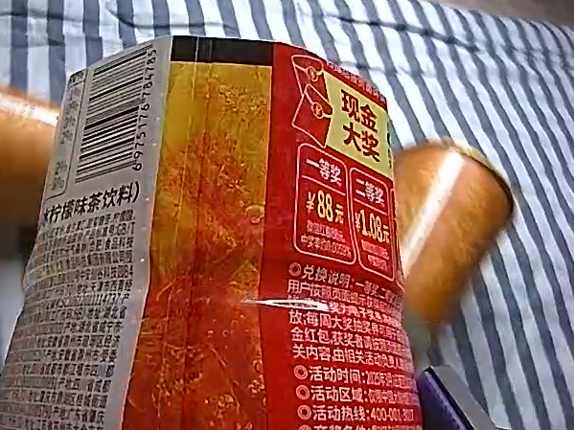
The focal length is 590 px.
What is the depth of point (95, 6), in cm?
34.7
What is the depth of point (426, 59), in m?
0.394
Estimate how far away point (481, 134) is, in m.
0.373
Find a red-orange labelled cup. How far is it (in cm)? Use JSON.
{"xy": [205, 316], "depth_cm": 8.6}
